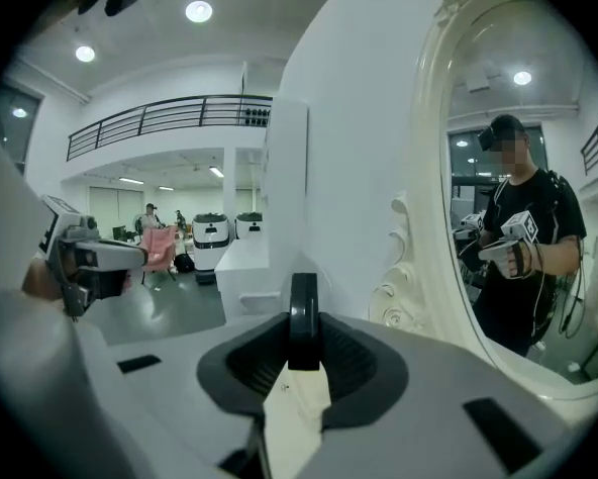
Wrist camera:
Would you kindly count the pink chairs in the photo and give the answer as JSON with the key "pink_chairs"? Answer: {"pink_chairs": 1}
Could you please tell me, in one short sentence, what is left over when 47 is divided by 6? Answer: The remainder when 47 is divided by 6 is 5.
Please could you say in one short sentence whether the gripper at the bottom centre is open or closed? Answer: The gripper appears to be closed on a slim black object.
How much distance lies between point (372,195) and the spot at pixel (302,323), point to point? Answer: 39.7 cm
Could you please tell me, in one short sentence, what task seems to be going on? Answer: Someone wearing a headset seems to be using hand-held gripper devices to handle an item at a white dressing table with a mirror.
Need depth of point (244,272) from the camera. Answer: 96.1 cm
